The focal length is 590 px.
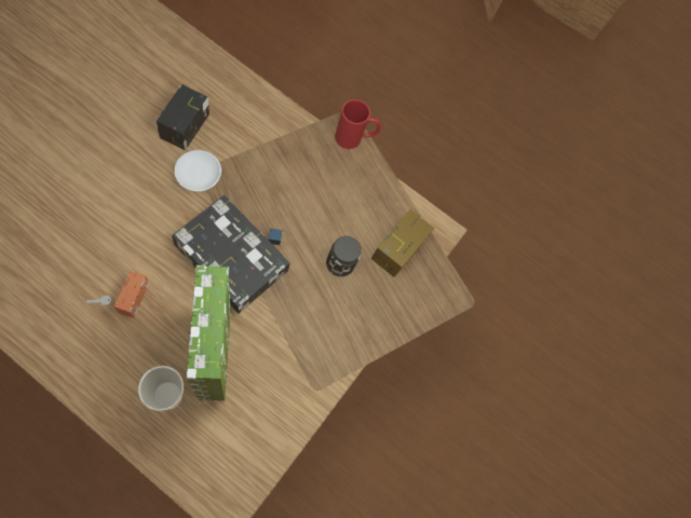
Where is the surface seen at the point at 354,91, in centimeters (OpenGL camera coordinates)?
(3.5, 67.9, -240.0)

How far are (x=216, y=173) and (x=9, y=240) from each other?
0.475 meters

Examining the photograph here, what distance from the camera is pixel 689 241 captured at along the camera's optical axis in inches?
94.99

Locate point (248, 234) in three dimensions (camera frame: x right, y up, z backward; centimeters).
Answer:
(-21.3, 5.3, -128.8)

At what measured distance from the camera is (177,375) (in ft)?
3.661

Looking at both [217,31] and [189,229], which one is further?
[217,31]

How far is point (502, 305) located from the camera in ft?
7.159

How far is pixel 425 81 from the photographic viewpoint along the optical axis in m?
2.474

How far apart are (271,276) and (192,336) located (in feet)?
1.098

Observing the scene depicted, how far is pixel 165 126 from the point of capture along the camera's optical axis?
4.364 ft

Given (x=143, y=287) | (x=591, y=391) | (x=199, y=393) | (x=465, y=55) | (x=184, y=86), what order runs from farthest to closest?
1. (x=465, y=55)
2. (x=591, y=391)
3. (x=184, y=86)
4. (x=143, y=287)
5. (x=199, y=393)

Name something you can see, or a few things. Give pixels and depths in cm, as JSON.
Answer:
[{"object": "jar", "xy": [343, 256], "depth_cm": 126.4}, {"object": "box", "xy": [209, 334], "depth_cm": 95.9}]

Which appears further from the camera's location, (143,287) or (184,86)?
(184,86)

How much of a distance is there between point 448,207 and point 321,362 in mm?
1179

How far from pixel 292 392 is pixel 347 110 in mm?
670

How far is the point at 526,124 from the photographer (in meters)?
2.481

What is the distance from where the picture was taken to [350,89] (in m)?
2.400

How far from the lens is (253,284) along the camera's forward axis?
1251 mm
